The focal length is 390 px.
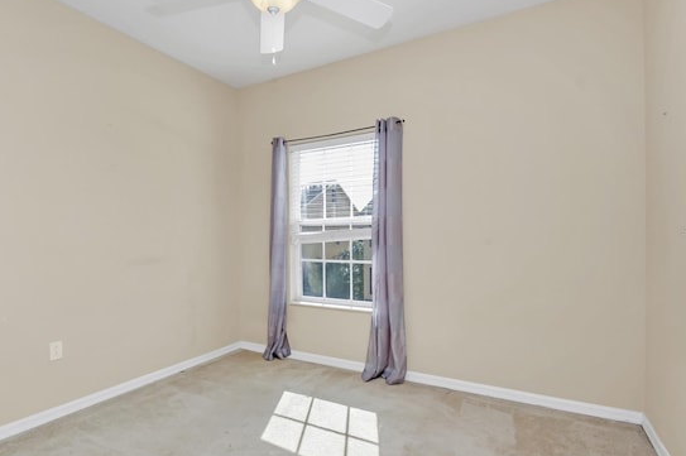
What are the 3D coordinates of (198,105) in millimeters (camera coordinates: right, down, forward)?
(-1357, -1150, 3586)

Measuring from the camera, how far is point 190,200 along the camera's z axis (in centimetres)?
347

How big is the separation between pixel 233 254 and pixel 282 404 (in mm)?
1774

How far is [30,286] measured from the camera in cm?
230

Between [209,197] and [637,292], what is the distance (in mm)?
3386

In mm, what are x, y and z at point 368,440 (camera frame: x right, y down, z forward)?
(139, 1202, 2203)

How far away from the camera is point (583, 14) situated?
2627 millimetres

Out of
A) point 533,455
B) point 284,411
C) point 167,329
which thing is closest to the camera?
point 533,455

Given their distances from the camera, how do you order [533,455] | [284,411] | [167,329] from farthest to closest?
1. [167,329]
2. [284,411]
3. [533,455]

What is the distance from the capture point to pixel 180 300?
335cm

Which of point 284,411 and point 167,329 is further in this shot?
point 167,329

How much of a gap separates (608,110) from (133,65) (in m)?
3.38

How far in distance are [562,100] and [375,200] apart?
1.44 m

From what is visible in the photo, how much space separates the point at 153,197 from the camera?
312cm

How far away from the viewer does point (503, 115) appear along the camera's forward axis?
285 centimetres

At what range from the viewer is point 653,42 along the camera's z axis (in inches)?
91.0

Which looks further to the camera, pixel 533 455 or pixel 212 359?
pixel 212 359

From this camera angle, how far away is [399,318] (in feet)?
10.1

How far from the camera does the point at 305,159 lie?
3739 mm

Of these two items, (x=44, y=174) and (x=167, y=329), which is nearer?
(x=44, y=174)

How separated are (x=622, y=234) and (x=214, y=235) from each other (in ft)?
10.6

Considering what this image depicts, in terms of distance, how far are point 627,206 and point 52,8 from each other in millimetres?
3870

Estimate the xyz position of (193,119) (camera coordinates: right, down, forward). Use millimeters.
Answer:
(-1382, -1004, 3527)
